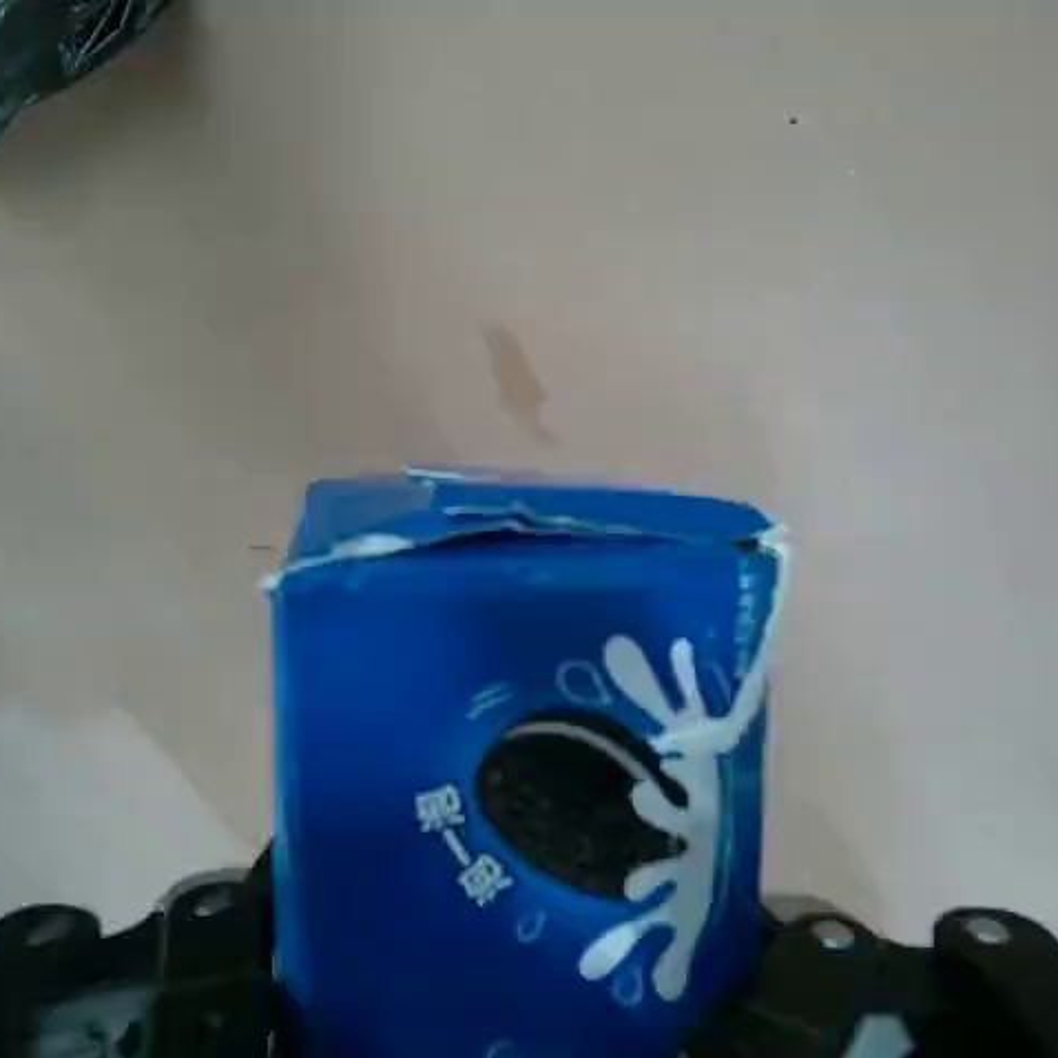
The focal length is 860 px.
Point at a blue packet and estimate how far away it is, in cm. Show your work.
Pixel: (523, 665)
Endpoints: (277, 765), (762, 765)
Apparent span = 762 − 277 = 485 px
True span ≈ 4.9 cm
Depth = focal length × true span ÷ apparent span = 860 × 4.9 ÷ 485 = 8.7 cm
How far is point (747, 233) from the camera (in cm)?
44.6
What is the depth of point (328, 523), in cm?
8.7
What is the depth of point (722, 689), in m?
0.085
